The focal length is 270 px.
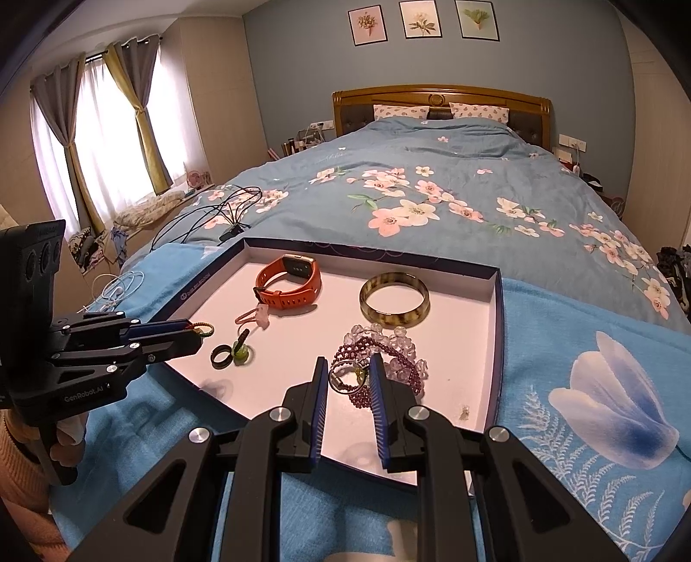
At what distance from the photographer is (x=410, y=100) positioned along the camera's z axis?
1581 mm

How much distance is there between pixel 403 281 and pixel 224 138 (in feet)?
8.643

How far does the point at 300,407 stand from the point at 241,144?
2.864 meters

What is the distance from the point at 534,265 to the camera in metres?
0.362

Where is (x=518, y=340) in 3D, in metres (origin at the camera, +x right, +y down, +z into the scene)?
(0.137, 0.033, 0.179)

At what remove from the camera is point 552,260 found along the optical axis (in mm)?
374

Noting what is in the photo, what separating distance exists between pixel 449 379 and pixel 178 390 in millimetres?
219

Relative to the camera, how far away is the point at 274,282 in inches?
11.15

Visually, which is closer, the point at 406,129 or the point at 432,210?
the point at 432,210

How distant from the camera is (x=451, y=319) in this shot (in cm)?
21.0

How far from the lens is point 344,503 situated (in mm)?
117

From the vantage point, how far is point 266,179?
104.2cm

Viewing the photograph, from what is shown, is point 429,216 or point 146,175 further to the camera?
point 146,175

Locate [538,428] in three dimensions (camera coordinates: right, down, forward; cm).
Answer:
(12.5, 8.4, 12.4)

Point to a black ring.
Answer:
(221, 357)

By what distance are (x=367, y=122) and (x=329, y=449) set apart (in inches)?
89.59

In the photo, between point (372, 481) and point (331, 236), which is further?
point (331, 236)

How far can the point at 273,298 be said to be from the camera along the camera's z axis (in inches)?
9.44
